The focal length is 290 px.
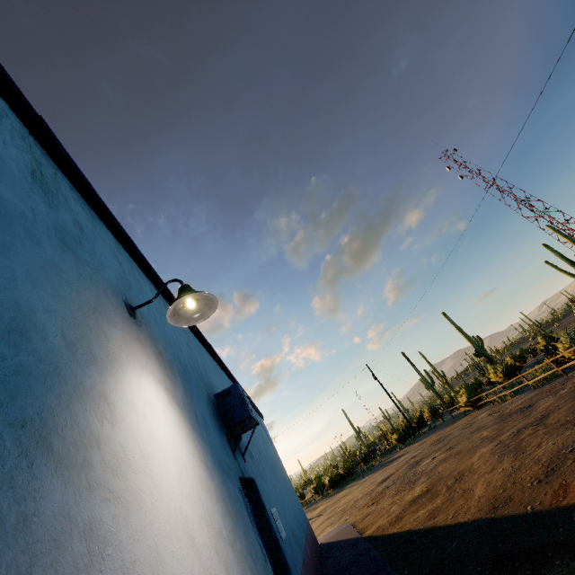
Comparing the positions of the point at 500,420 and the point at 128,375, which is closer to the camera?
the point at 128,375

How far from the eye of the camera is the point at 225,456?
3.41 m

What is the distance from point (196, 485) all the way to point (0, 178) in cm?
236

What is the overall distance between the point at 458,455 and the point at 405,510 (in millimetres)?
3319

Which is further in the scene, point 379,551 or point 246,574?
point 379,551

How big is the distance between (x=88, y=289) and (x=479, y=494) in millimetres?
7566

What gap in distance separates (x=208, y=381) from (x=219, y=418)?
73 cm

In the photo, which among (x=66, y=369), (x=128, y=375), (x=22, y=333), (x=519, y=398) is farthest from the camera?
(x=519, y=398)

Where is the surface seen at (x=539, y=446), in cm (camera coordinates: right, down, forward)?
(517, 327, 590)

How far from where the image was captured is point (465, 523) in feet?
16.2

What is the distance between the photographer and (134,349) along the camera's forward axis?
7.47ft

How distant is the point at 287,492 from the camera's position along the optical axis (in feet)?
27.7

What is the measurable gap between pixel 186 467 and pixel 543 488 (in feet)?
17.9

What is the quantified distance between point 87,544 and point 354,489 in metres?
24.7

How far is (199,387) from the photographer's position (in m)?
3.86

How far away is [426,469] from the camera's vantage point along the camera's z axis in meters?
11.0

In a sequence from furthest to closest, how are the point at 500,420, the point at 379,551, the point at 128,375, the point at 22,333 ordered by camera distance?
the point at 500,420, the point at 379,551, the point at 128,375, the point at 22,333

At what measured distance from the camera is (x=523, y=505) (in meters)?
4.33

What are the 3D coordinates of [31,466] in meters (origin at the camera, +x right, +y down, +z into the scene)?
(-0.84, 0.59, 0.94)

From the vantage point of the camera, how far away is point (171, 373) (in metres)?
2.92

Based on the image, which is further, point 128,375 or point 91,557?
point 128,375

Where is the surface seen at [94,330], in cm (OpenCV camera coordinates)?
(-121, 27, 180)

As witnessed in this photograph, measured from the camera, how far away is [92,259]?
7.67ft
